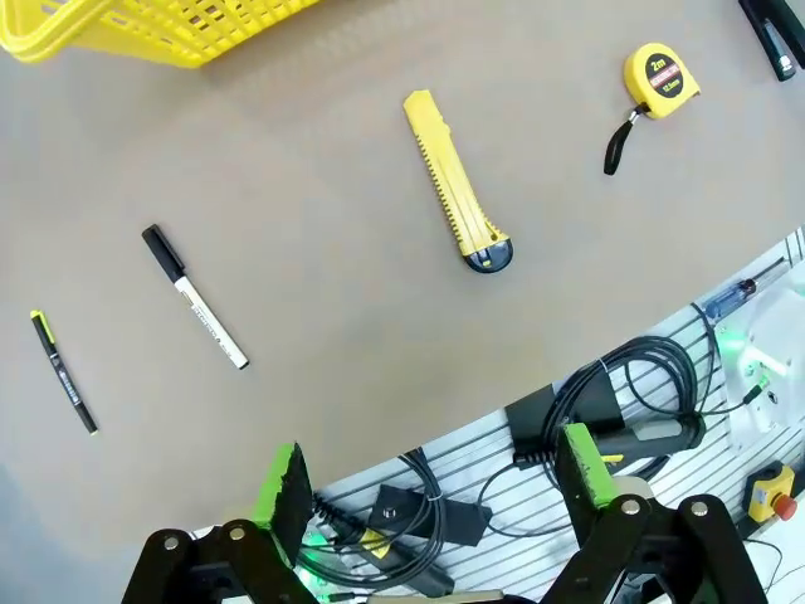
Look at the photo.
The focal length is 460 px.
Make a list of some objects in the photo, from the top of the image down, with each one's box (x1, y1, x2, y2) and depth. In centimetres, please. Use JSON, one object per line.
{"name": "yellow tape measure", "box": [604, 43, 701, 175], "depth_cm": 29.3}
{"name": "yellow utility knife", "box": [404, 91, 513, 273], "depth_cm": 32.6}
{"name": "black pen", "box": [142, 224, 249, 370], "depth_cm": 32.4}
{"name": "blue screwdriver", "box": [704, 257, 787, 322], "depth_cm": 49.2}
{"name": "black pen", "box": [30, 310, 98, 435], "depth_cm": 34.3}

